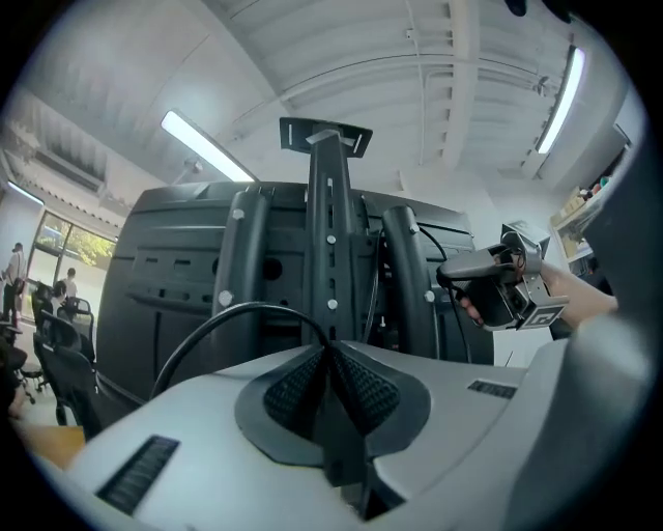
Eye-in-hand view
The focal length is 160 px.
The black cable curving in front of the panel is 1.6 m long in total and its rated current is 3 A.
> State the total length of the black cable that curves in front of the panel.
The black cable is 1.6 m long in total.
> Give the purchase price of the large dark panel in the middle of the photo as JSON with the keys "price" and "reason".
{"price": null, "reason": "The price can't be told from the photo."}
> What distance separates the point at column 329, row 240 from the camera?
about 22.3 cm
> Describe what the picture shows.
A fisheye view of a bright indoor room with a white ceiling shows the back of a large dark panel on a mount, with a hand holding a device on the right and people and chairs in the background on the left.
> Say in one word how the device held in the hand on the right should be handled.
Carefully
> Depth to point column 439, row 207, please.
about 50.4 cm
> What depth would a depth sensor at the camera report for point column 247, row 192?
about 17.8 cm
